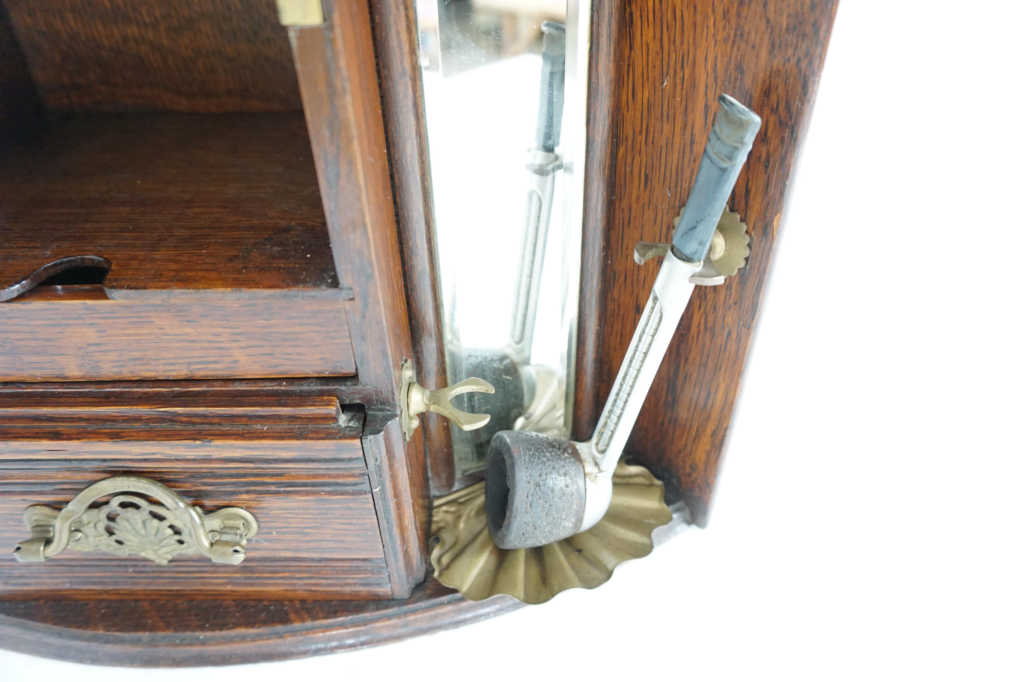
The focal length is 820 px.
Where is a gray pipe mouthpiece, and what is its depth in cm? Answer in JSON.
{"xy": [715, 177], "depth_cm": 21.8}
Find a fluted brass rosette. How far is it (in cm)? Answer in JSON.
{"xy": [553, 559], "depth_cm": 29.2}
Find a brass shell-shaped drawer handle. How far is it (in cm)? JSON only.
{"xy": [137, 525], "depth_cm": 24.7}
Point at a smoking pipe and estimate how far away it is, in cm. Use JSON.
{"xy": [583, 469], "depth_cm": 28.7}
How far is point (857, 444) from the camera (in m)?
0.342
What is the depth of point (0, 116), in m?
0.318
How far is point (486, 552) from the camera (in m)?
0.293
